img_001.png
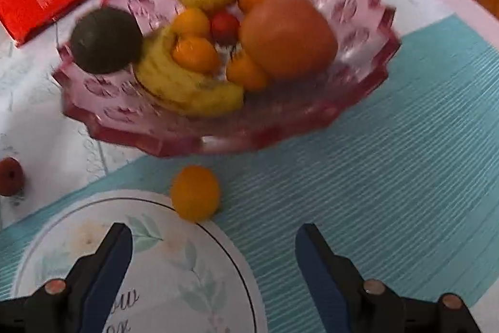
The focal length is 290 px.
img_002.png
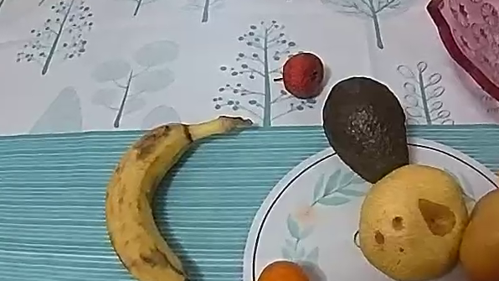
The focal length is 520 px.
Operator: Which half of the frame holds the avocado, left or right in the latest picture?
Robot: right
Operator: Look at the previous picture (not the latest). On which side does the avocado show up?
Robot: left
